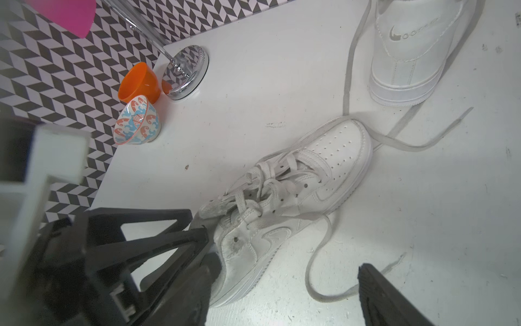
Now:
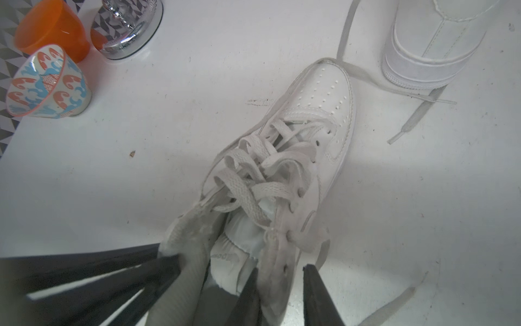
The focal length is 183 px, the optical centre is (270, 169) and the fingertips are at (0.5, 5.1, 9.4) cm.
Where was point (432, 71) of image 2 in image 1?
[402, 93]
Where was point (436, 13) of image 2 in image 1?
[390, 57]
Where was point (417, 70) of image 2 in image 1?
[391, 93]
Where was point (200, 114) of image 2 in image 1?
[233, 136]
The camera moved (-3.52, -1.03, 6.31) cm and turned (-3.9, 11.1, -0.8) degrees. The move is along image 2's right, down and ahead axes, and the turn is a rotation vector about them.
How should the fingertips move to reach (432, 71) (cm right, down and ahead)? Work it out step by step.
Same point in image 1: (402, 93)
Lens distortion: small
Corrected for the turn = (402, 93) rotated by (3.9, -11.1, 0.8) degrees = (358, 89)
Parallax in x = 358 - 432 = -74 px
Pixels from centre = 358 - 270 = 88 px
Depth = (focal length * move right - pixels from centre * move ahead) / parallax = (183 * (-3.52) - 88 * 6.31) / (-74) = (-644.16 - 555.28) / (-74) = -1199.44 / (-74) = 16.2 cm
Right of the camera: about 14.3 cm
Down from the camera: about -8.2 cm
Offset = (right, down, depth) - fingertips = (14.3, -8.2, 16.2) - (0.5, 5.1, 9.4) = (13.8, -13.3, 6.8) cm
Between the fingers? no
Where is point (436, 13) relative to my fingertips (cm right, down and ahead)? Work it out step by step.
Same point in image 1: (390, 57)
Lens distortion: small
Corrected for the turn = (390, 57) rotated by (3.9, -11.1, 0.8) degrees = (350, 53)
Parallax in x = 350 - 436 = -86 px
Pixels from centre = 350 - 270 = 80 px
Depth = (focal length * move right - pixels from centre * move ahead) / parallax = (183 * (-3.52) - 80 * 6.31) / (-86) = (-644.16 - 504.8) / (-86) = -1148.96 / (-86) = 13.4 cm
Right of the camera: about 12.2 cm
Down from the camera: about -10.7 cm
Offset = (right, down, depth) - fingertips = (12.2, -10.7, 13.4) - (0.5, 5.1, 9.4) = (11.7, -15.8, 4.0) cm
Between the fingers? no
